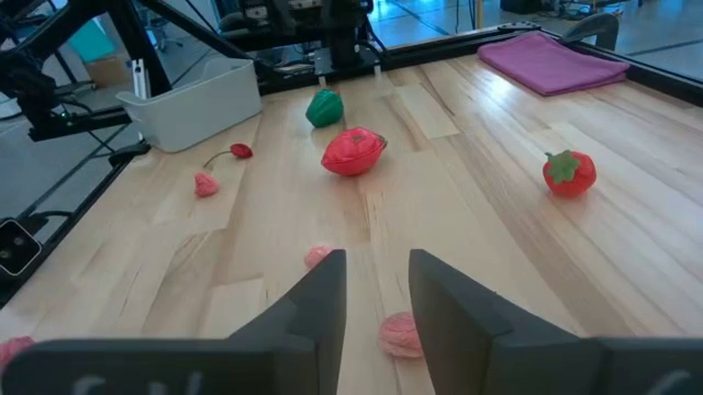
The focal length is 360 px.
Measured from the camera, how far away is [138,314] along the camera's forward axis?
28.4 centimetres

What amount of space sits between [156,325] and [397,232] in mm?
206

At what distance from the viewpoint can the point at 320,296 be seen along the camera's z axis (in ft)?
0.238

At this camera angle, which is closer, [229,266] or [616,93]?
[229,266]

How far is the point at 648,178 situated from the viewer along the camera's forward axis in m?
0.311

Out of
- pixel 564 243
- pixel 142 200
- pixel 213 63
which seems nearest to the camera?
pixel 564 243

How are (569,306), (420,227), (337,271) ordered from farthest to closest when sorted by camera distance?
(420,227) > (569,306) > (337,271)

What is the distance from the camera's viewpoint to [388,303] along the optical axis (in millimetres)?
252

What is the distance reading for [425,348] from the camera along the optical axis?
90 millimetres

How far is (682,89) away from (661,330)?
1.157 ft

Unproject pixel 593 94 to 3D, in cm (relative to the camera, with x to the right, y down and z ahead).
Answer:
(31.9, -13.6, 46.0)

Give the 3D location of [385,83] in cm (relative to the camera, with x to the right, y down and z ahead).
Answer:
(6.3, -20.5, 63.2)

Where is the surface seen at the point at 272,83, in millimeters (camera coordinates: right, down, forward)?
(-150, -227, 697)

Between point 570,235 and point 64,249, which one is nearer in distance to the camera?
point 570,235

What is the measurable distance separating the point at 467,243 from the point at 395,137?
208mm

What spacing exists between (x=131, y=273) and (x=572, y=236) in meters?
0.380

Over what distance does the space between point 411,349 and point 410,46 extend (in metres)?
0.663

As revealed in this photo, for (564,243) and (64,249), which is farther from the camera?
(64,249)

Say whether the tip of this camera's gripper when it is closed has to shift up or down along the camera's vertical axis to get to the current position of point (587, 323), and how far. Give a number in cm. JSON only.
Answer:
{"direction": "down", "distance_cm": 5.7}

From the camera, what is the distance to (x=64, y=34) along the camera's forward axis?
1.923ft

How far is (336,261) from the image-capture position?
95mm

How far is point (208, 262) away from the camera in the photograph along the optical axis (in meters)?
0.320

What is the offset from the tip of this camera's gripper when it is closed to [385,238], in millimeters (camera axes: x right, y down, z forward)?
(20, 15, 197)

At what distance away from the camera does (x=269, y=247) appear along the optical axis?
323 millimetres

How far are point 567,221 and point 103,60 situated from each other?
200.65 inches

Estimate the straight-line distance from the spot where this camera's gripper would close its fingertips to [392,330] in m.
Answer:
0.128

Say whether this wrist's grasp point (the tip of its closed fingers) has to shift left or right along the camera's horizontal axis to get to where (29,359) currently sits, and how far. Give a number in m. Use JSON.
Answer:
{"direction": "left", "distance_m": 0.042}
